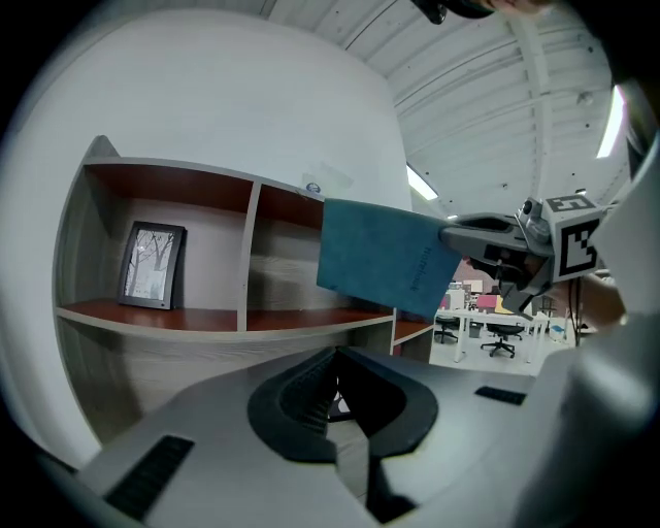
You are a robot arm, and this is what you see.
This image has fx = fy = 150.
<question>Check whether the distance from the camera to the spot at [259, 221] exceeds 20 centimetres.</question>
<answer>yes</answer>
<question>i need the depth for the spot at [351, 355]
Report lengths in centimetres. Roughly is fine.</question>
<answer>10 centimetres</answer>
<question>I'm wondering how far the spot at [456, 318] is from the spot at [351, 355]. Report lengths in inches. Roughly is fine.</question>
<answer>143 inches</answer>
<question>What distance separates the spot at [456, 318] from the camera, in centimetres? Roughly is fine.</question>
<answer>258 centimetres</answer>
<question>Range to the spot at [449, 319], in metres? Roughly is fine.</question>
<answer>2.65 metres</answer>
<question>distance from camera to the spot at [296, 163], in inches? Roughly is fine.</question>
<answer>14 inches</answer>
